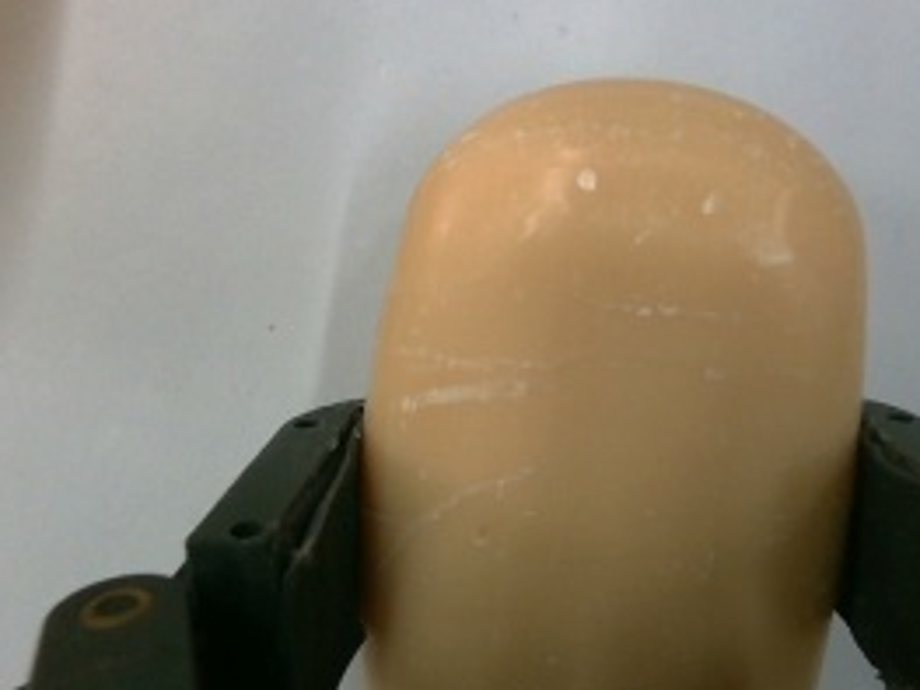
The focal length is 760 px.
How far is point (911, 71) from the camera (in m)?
0.10
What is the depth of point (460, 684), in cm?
8.3
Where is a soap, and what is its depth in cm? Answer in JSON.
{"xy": [617, 387], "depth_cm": 7.6}
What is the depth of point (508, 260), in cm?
7.6
